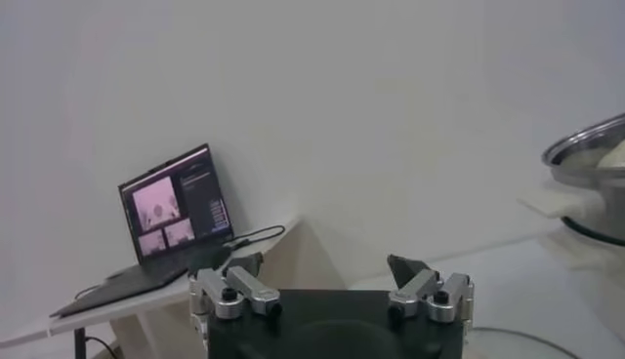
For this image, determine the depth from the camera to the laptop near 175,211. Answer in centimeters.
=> 92.1 cm
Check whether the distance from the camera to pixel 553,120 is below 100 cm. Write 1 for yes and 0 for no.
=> 1
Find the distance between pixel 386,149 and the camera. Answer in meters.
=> 0.719 m
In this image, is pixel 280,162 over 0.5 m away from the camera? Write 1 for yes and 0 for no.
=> 1
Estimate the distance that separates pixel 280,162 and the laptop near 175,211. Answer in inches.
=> 14.1 in
